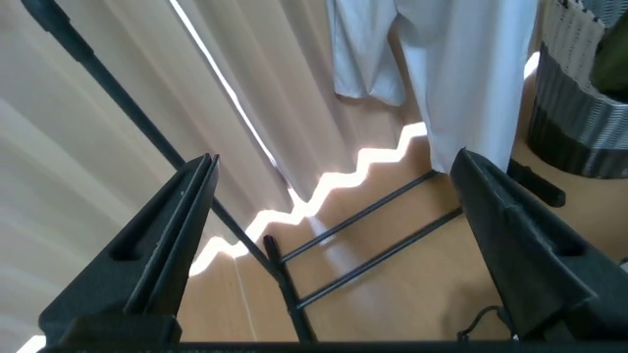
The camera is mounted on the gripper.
Operator: Distance of point (91, 44) from the lens? [centimeters]
Robot: It's roughly 70.5 cm from the lens.
Operator: What's the range from the camera to point (235, 173)? [centimeters]
Robot: 102.3 cm or so.
Operator: Please tell me whether point (137, 250) or point (516, 68) is farther from the camera.
Robot: Point (516, 68), by depth.
Operator: How far from the camera would you say point (100, 210) is? [centimeters]
Robot: The depth is 95.3 cm.
Operator: what is distance of point (305, 118) to the camera
[centimeters]
Robot: It's 100.4 cm away.
